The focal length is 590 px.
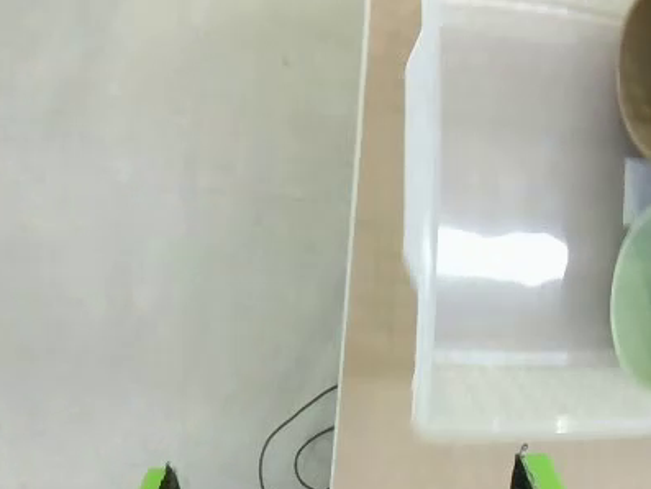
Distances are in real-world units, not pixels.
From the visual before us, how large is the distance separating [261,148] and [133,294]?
0.390m

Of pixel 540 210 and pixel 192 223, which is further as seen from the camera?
pixel 192 223

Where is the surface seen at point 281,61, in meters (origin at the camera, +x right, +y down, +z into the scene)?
(-0.087, -0.361, 1.133)

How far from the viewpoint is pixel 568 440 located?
0.953 ft

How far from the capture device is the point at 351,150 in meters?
1.145

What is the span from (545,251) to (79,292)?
42.53 inches

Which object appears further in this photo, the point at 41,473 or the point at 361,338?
the point at 41,473

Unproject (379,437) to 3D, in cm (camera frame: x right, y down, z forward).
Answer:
(2.8, 9.8, 29.2)

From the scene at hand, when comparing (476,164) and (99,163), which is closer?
(476,164)

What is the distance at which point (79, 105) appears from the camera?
1142 mm

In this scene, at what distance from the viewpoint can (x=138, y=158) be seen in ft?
3.761

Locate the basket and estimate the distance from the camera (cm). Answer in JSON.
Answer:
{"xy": [464, 143], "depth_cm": 28.3}

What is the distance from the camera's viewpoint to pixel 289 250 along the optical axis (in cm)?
115.3

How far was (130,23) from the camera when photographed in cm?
113.1

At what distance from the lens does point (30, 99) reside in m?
1.143

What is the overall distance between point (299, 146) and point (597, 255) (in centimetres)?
90.0

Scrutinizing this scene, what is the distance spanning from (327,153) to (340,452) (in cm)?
89.5

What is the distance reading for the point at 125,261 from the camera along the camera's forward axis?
1.158 metres
